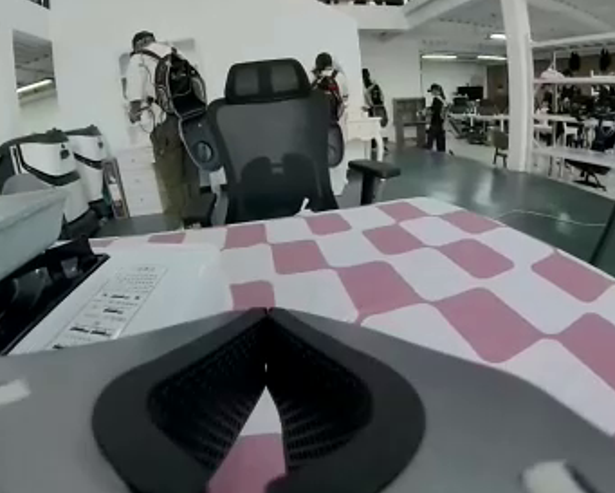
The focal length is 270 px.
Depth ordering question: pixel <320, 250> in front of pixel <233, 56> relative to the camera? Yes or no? Yes
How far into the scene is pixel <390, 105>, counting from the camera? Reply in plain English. Approximately 5.57 m.
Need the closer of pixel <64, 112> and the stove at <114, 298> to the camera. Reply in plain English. It's the stove at <114, 298>.
